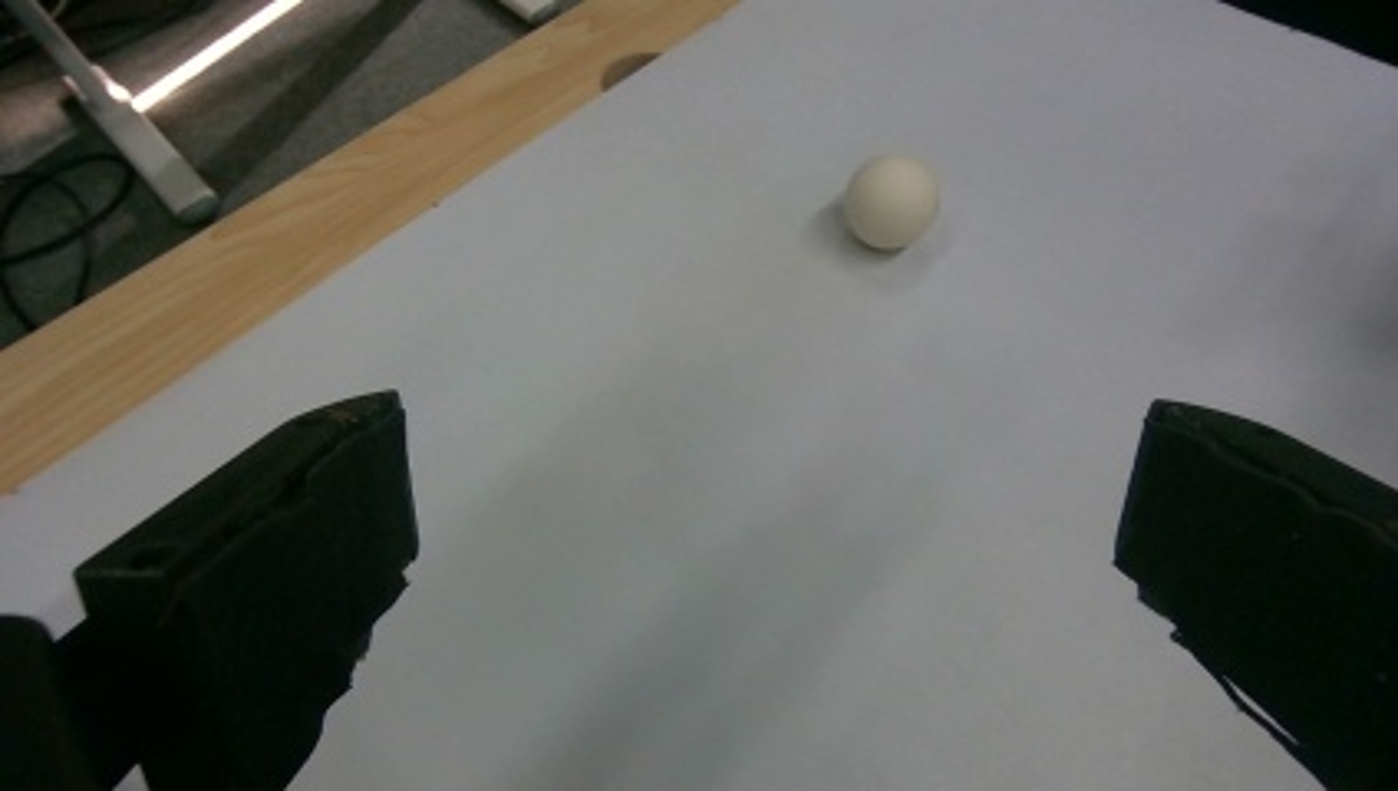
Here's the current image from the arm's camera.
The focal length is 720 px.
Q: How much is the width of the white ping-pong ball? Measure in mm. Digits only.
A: 38
